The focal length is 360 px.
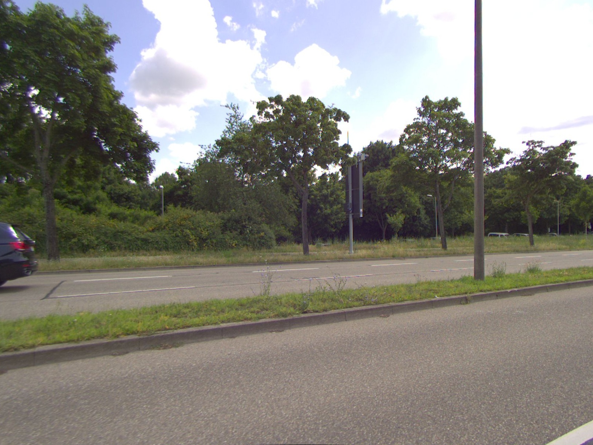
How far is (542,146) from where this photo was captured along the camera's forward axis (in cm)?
3190

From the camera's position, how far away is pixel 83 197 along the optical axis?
32523 millimetres

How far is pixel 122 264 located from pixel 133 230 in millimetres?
7836

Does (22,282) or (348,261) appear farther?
(348,261)

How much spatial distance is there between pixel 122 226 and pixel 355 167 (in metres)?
14.7

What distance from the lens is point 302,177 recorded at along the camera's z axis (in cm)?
2155

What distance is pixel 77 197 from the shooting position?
105ft

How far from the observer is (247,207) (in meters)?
26.4

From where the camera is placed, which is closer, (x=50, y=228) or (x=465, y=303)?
(x=465, y=303)

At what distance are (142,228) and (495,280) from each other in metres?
20.6

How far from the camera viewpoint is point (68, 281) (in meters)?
10.3

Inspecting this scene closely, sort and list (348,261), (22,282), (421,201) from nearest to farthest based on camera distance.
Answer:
(22,282) < (348,261) < (421,201)

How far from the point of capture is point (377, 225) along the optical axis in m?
53.1

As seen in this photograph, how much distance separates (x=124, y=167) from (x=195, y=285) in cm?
1018

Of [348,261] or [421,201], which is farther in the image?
[421,201]

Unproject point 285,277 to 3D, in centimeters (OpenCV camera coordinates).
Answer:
(-33, 161, 1108)

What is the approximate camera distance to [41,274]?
908 centimetres

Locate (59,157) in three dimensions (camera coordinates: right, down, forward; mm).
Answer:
(-11292, -2997, 17760)

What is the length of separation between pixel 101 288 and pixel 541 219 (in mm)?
83405

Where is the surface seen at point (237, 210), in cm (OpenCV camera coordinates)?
(-432, -85, 2690)

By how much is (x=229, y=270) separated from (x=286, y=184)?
10.7 meters

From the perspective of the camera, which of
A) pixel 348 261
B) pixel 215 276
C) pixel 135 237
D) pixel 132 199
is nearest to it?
pixel 215 276

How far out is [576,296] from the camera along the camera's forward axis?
780 centimetres
